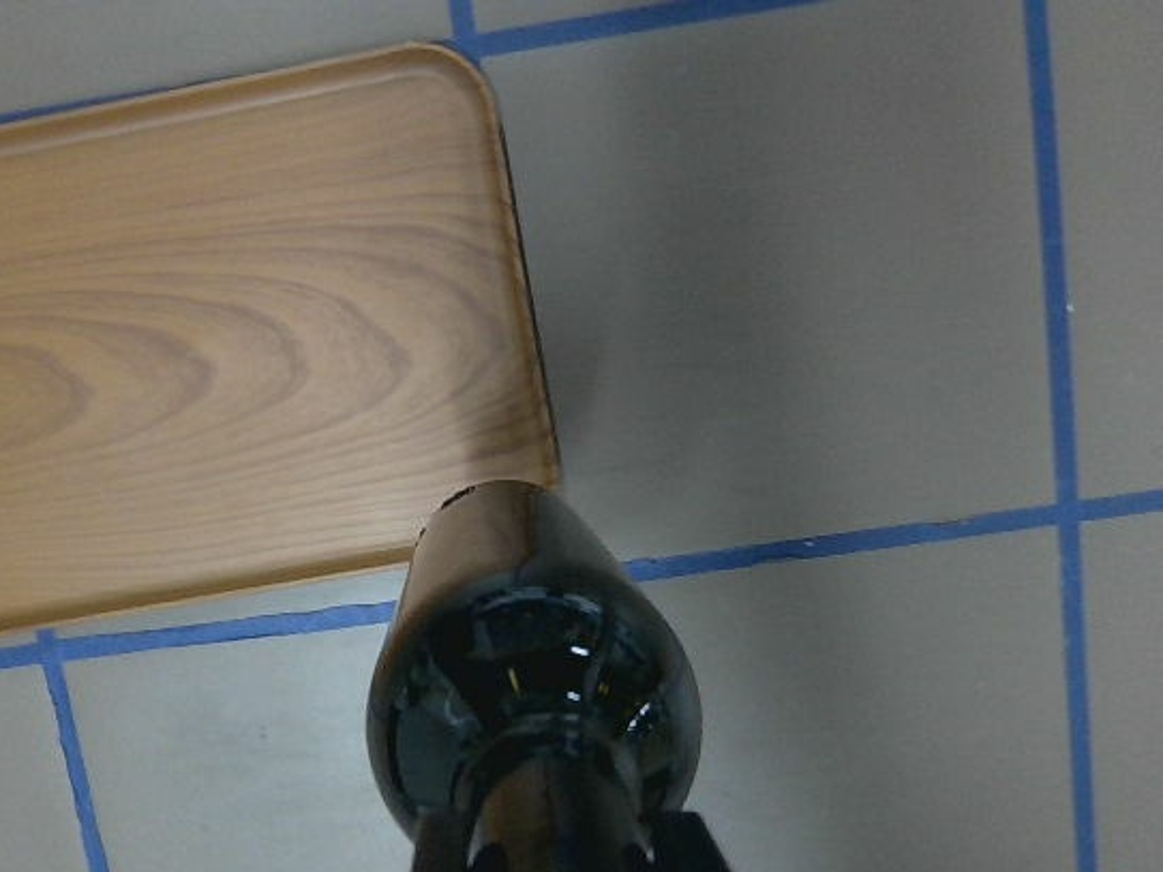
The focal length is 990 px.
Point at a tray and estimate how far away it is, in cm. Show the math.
Location: (185, 343)
Edges: (142, 98), (235, 589)
Size in pixels = √((235 − 142)² + (589 − 98)²) = 500 px
Real size ≈ 22.3 cm
Depth = focal length × real size / size in pixels = 990 × 22.3 / 500 = 44.2 cm
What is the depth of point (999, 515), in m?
0.457
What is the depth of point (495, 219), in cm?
43.7
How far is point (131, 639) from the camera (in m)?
0.479
